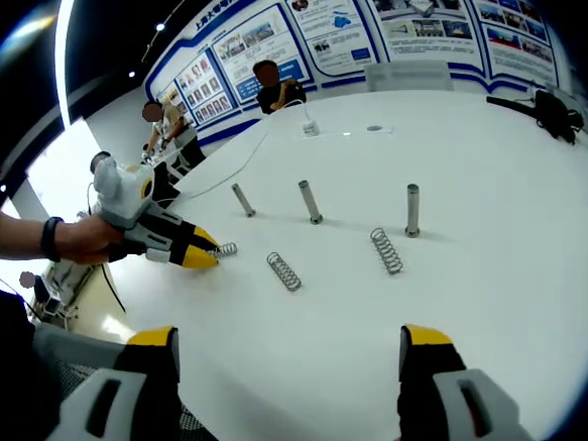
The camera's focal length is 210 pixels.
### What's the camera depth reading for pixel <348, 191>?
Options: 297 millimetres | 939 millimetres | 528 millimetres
297 millimetres

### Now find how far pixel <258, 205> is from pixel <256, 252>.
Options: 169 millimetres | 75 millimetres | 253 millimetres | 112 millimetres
112 millimetres

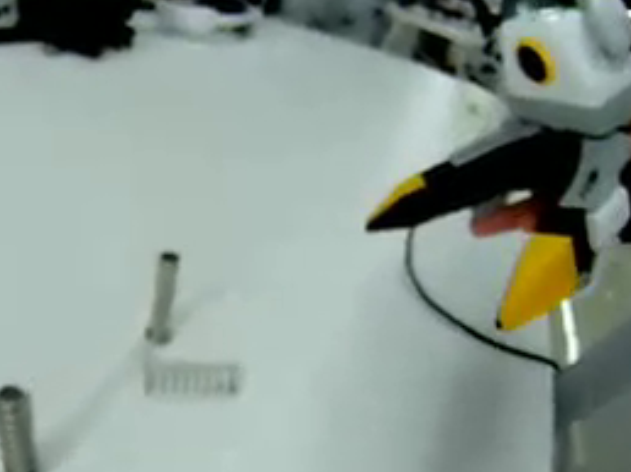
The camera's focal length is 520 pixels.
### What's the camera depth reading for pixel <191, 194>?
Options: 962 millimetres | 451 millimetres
451 millimetres

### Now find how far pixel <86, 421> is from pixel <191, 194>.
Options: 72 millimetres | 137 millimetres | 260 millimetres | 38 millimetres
260 millimetres

